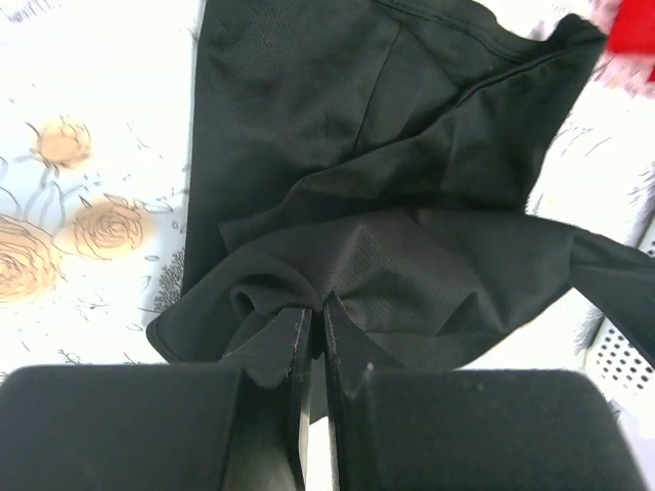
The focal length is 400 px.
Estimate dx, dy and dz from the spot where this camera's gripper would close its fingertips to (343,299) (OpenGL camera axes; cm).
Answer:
(1.0, -0.1, -0.3)

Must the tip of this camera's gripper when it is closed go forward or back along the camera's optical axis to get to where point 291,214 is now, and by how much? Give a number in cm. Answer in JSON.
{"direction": "forward", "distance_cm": 4.9}

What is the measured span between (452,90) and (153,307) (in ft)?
0.645

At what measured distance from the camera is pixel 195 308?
0.546 ft

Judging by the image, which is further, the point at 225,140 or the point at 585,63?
the point at 585,63

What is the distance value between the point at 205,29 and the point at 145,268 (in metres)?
0.106

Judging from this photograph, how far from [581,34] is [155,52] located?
0.236 m

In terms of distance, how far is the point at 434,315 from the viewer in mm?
175

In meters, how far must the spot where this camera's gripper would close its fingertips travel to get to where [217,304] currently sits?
0.039

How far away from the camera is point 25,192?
0.151 m

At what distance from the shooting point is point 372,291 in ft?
0.533

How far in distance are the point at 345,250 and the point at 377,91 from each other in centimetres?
9.7

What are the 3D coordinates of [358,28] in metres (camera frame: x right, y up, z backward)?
(0.018, 0.103, -0.185)

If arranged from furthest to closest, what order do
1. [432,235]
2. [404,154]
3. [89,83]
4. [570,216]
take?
[570,216]
[404,154]
[432,235]
[89,83]

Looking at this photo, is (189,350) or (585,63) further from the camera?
(585,63)

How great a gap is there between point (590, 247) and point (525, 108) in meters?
0.095

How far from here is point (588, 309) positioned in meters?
0.446

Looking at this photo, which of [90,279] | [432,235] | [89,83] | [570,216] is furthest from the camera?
[570,216]

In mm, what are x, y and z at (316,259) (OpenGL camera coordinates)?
(-1, -4, -143)

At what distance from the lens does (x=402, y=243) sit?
0.171 m

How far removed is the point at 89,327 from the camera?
0.601 feet

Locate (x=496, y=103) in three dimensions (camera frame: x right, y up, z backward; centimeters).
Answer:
(10.6, 8.7, -23.8)

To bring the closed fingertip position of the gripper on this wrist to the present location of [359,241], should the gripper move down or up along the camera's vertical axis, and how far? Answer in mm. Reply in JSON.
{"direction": "up", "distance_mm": 21}

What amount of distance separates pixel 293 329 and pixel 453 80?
185 millimetres

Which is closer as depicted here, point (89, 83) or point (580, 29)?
point (89, 83)

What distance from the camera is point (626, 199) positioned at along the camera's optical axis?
0.386 meters

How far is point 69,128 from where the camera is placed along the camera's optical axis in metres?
0.150
